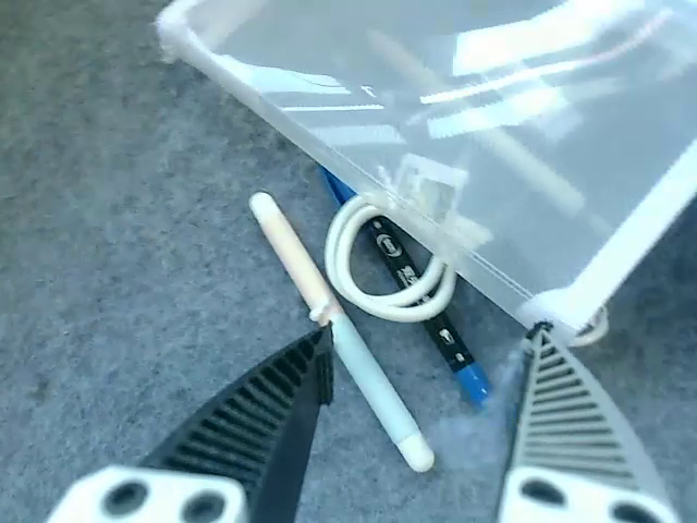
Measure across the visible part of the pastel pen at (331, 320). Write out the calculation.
True size ≈ 13.9 cm
Opposite edges: (252, 196), (426, 470)
Size in the image = √((426 - 252)² + (470 - 196)²) = 325 px
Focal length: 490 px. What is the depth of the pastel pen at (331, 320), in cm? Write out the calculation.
Depth = focal length · true size / size in the image = 490 · 13.9 / 325 = 21.0 cm
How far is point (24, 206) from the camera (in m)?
0.280
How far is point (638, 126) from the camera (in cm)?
18.8
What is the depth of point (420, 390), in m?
0.204
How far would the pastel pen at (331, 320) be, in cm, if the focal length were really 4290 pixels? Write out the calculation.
Depth = focal length · true size / size in the image = 4290 · 13.9 / 325 = 183.5 cm
